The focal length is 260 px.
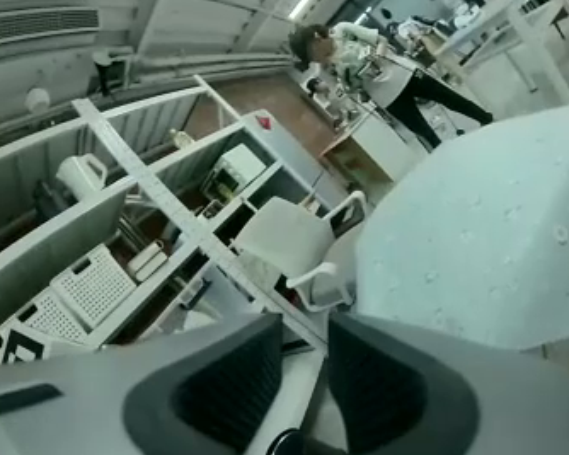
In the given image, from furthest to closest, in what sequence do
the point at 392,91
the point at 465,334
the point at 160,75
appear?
1. the point at 160,75
2. the point at 392,91
3. the point at 465,334

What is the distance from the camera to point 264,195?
2062 mm

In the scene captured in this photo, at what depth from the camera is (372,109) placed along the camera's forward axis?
2.569m

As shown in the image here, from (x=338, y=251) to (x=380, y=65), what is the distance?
1.142 metres

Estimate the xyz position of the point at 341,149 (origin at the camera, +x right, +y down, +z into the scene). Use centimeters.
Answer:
(72.1, -98.2, 306.9)

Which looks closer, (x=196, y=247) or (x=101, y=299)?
(x=101, y=299)

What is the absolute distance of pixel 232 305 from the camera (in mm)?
1195

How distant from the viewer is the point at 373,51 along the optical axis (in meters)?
1.251

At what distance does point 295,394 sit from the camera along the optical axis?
1.128 metres

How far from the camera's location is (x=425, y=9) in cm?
333.1

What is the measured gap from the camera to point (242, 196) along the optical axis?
4.976 feet

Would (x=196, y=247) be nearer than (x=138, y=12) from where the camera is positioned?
Yes

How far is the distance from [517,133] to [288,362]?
4.516 ft

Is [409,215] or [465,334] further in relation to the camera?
[409,215]

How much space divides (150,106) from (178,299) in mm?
1235

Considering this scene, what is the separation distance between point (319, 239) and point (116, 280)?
1010mm

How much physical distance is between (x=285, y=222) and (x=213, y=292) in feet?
1.778

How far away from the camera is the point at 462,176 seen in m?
0.464

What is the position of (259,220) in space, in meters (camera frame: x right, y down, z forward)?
(-0.135, -0.036, 1.393)

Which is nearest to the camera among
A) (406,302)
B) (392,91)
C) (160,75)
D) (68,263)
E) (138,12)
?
(406,302)

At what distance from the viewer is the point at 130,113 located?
51.64 inches

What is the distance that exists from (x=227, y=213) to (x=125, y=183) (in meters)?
0.543

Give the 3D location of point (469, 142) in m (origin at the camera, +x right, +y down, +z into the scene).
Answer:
(0.460, -0.199, 0.522)
